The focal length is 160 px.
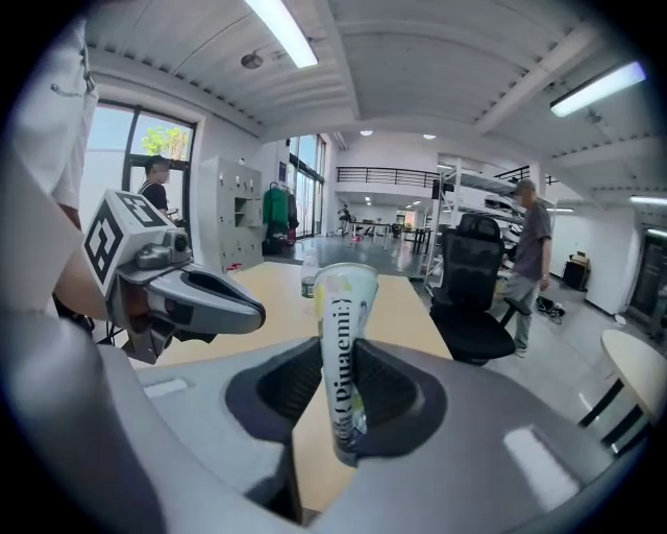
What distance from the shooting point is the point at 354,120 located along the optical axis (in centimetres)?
190.6

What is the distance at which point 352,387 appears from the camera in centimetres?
9.5

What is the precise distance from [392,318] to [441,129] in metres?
2.91

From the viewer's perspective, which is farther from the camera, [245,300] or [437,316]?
[437,316]

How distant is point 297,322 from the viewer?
0.49 meters

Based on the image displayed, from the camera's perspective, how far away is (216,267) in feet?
5.79

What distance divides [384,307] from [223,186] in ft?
7.26

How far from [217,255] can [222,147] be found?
1.66 meters

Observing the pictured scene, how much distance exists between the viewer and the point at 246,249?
220.6 cm

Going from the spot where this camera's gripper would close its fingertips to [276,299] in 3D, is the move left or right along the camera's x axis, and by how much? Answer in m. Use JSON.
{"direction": "left", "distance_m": 0.251}

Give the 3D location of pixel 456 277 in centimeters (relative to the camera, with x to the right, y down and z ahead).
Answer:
(83.0, 11.3, 95.2)

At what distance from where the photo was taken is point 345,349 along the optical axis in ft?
0.32

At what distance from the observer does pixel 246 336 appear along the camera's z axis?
398mm

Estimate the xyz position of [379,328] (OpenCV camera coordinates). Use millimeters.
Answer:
(133, 213, 477)

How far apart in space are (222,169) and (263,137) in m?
1.48

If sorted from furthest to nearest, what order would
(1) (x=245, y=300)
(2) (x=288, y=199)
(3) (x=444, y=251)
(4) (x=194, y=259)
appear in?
(2) (x=288, y=199) > (4) (x=194, y=259) > (3) (x=444, y=251) > (1) (x=245, y=300)

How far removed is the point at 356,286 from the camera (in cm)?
10.7

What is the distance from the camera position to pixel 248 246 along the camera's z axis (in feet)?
7.38

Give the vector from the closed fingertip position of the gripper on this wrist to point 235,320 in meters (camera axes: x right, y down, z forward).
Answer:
(-0.082, -0.003, 0.009)

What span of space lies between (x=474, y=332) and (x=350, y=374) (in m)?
1.08

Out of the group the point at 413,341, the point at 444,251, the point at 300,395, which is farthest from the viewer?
the point at 444,251

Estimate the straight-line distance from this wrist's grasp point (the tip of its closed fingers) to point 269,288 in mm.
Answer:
694

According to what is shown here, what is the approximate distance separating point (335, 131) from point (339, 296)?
301.5 centimetres

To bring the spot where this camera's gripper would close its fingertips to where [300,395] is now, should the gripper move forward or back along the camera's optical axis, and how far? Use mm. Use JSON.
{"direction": "back", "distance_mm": 31}

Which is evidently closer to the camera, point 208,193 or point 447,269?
point 447,269

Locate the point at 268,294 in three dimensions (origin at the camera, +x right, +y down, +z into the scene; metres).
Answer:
(-0.310, 0.144, 0.650)

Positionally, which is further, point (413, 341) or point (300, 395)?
point (413, 341)
